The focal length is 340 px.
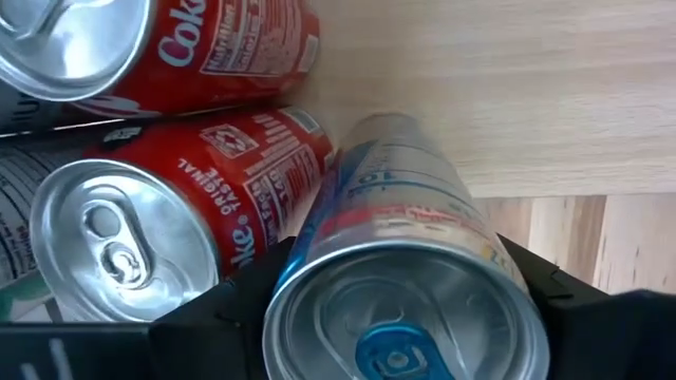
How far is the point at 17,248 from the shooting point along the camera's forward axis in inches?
3.77

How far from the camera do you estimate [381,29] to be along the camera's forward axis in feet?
0.562

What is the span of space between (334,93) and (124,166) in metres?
0.124

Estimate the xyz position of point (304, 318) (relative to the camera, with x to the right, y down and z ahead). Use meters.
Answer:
(-0.007, 0.026, 0.070)

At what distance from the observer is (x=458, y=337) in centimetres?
6.8

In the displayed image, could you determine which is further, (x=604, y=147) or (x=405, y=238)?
(x=604, y=147)

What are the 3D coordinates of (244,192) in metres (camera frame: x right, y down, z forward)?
(-0.027, 0.000, 0.098)

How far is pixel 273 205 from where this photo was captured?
0.108 m

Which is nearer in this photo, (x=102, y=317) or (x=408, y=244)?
(x=408, y=244)

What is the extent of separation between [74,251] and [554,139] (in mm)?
202

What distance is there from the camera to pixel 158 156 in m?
0.088

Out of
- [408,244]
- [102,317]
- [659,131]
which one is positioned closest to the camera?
[408,244]

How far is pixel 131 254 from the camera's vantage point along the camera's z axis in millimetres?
88

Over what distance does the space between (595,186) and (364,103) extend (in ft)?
0.415

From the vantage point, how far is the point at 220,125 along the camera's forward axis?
0.376 feet

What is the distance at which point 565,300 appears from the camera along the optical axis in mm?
65

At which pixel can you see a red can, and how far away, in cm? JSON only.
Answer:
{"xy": [201, 201], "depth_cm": 8.5}

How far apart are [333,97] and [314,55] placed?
0.94 inches
